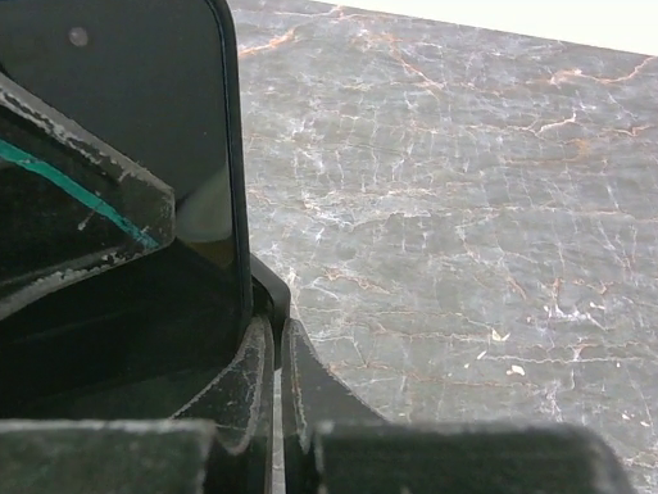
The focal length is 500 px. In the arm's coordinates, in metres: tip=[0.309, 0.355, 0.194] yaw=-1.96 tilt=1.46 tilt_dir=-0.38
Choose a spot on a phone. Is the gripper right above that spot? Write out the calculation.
Phone: pixel (123, 42)
Where the gripper would land: (281, 331)
Offset right in the picture ≈ -0.020 m
Offset up in the picture ≈ 0.011 m
Picture right, in the arm's axes = (cos(yaw), sin(yaw)) = (cos(-1.96), sin(-1.96)) = (-0.379, -0.925)
Picture up, in the arm's axes = (-sin(yaw), cos(yaw)) = (0.925, -0.379)
Move = offset right · picture right + offset up · picture up = -0.020 · (-0.379, -0.925) + 0.011 · (0.925, -0.379) = (0.018, 0.014) m
Goal = tip + move = (0.309, 0.355) + (0.018, 0.014) = (0.327, 0.369) m
Distance to move = √(0.018² + 0.014²) = 0.023 m
Lined up (within 0.02 m)? 0.023 ≥ 0.02, so no
